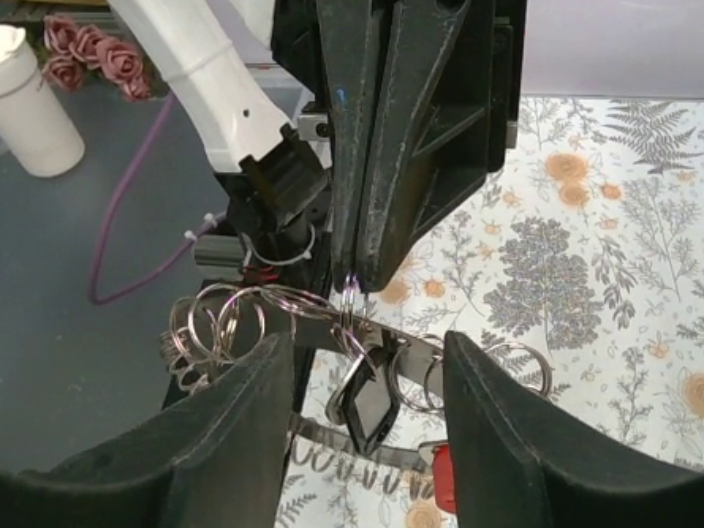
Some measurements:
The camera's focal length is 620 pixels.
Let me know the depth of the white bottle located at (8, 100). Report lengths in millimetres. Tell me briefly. I'd estimate 676 mm.
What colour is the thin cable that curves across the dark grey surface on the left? The cable is purple.
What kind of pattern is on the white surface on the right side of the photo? It has a printed pattern of flowers, leaves and ferns.
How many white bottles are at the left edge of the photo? There is one white bottle.
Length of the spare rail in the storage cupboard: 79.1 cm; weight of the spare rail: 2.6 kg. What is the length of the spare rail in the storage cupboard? 79.1 cm
